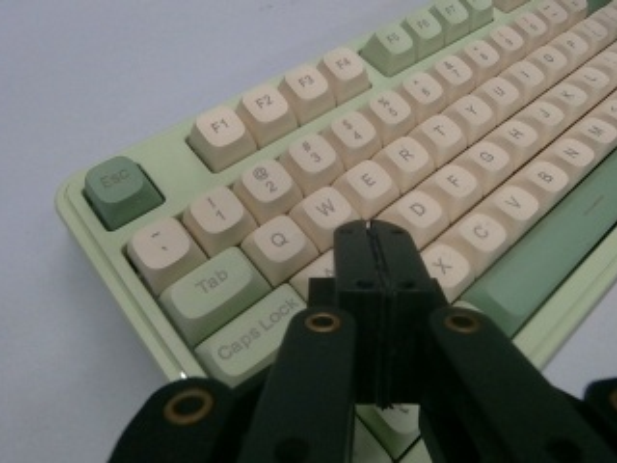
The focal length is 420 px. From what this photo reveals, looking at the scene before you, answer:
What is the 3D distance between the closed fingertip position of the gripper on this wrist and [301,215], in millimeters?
30

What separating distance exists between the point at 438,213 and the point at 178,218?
0.085 metres

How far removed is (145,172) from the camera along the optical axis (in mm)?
145

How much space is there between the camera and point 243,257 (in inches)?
4.97

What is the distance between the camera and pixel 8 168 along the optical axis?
183 mm

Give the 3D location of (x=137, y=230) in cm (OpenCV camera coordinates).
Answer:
(-5.3, 0.0, 13.3)

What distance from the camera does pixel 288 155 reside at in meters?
0.143

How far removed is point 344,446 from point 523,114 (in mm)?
162

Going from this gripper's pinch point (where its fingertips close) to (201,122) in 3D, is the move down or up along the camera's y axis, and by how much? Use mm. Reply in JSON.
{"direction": "up", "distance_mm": 45}

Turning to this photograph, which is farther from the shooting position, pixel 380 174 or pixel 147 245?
pixel 380 174

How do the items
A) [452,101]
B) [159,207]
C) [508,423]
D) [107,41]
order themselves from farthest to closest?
[107,41] → [452,101] → [159,207] → [508,423]

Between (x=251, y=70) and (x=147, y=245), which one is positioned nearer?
(x=147, y=245)

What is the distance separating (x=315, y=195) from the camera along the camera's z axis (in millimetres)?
137

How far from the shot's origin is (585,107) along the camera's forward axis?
172mm

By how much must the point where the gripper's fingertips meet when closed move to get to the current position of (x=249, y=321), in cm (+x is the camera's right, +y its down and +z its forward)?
(-3.0, 1.7, 0.3)

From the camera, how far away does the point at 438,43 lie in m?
0.185

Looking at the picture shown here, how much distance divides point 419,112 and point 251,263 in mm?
89

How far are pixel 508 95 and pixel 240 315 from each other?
138 millimetres

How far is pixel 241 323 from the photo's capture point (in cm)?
11.6

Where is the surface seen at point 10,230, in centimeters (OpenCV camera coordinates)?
(-11.6, 0.0, 16.6)

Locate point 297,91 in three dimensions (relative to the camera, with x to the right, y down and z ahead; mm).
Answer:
(-4, -52, 155)

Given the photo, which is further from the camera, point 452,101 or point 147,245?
point 452,101

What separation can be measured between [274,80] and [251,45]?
0.084 m

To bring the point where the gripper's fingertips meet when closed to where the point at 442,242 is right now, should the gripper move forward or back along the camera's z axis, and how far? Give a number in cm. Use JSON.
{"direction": "forward", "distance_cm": 2.0}

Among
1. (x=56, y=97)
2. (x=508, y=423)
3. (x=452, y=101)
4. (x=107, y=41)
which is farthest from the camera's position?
(x=107, y=41)

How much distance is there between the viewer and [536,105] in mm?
167

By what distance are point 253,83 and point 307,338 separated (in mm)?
179
